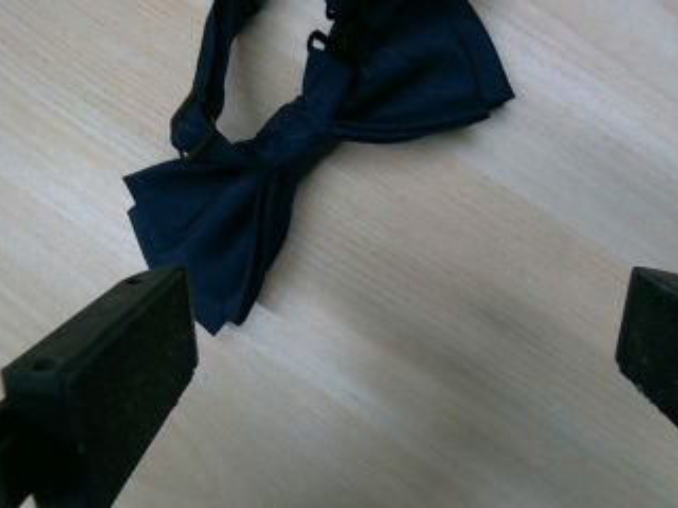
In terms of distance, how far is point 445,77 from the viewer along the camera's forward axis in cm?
12.8

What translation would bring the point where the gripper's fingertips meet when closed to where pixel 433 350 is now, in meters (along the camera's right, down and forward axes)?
(0.014, 0.023, 0.028)

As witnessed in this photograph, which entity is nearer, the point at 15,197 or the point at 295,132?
the point at 295,132

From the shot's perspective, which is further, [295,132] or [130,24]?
[130,24]

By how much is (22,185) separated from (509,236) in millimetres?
161

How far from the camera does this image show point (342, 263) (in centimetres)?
14.3

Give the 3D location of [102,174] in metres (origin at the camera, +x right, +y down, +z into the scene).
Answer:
(-0.077, -0.026, 0.156)

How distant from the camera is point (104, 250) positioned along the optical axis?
15.7cm

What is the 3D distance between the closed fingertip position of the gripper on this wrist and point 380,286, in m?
0.030

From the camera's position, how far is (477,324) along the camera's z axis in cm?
13.7

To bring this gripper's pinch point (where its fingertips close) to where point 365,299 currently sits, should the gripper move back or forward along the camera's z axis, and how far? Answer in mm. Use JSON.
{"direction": "forward", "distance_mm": 31}

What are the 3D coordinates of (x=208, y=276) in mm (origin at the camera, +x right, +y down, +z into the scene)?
(-38, 7, 139)

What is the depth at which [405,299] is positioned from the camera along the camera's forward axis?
140 millimetres

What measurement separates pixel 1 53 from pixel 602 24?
190 millimetres

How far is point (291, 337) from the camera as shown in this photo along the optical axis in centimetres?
14.8

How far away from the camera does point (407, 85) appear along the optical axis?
130 mm

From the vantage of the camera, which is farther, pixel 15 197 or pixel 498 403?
pixel 15 197

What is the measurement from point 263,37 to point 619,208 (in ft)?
0.386

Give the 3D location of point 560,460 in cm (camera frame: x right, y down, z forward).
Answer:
(6.7, 6.2, 13.4)

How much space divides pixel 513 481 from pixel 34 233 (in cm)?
17.6

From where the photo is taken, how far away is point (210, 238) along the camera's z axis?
0.137 meters

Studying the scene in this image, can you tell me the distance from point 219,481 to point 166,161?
10.7 cm

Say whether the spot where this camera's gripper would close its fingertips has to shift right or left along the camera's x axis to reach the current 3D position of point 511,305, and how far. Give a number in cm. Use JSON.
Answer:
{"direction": "right", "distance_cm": 3.6}

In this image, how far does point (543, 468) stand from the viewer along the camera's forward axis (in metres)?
0.135
